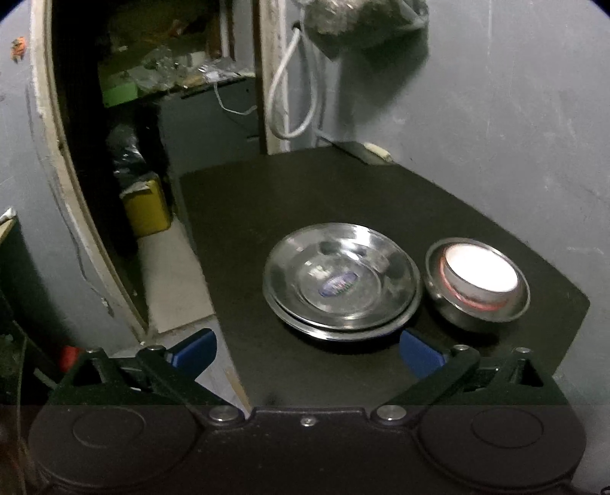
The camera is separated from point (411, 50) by 17.0 inches.
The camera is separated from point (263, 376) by 8.9 inches.
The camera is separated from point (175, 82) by 56.6 inches.
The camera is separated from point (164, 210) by 61.7 inches.
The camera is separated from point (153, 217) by 60.9 inches.
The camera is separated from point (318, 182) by 20.3 inches.
